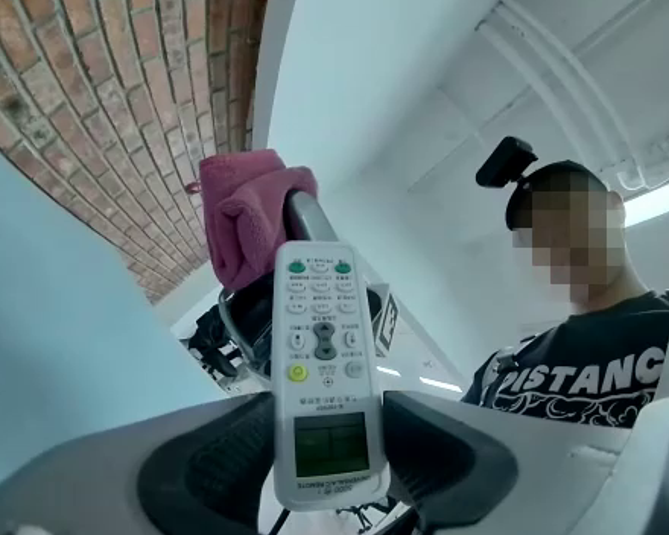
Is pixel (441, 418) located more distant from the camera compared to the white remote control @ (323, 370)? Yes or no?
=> no
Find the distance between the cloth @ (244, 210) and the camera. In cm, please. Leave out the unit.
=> 11.5
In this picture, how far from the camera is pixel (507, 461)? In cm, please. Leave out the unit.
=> 4.2
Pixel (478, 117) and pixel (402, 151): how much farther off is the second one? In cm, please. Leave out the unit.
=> 71.4
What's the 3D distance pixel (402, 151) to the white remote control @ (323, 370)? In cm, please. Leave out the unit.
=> 269.0
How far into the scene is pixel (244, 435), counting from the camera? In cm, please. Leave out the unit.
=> 6.9
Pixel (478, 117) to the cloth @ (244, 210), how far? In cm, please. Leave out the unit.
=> 233.9
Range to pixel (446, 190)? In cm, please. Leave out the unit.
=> 231.4
